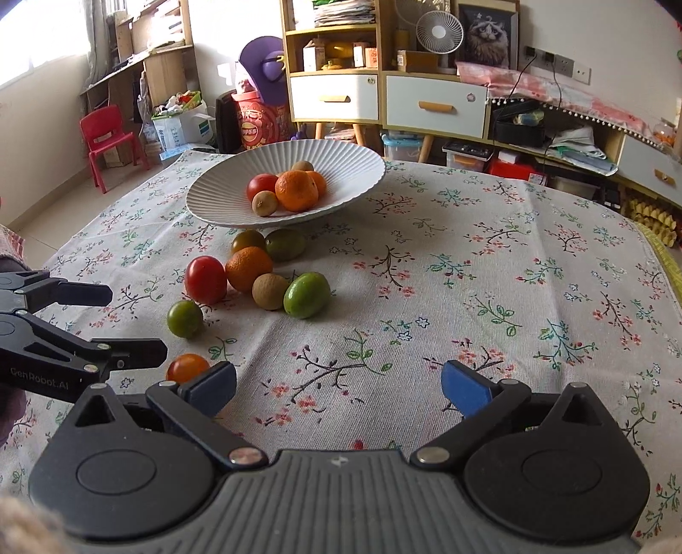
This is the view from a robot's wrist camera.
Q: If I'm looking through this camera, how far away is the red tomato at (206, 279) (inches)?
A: 8.6 in
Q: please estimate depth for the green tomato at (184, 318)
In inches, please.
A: 7.9 in
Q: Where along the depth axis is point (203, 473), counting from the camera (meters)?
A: 0.048 m
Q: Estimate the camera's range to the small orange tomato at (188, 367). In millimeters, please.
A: 166 mm
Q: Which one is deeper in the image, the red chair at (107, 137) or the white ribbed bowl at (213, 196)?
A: the red chair
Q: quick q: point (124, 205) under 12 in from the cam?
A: no
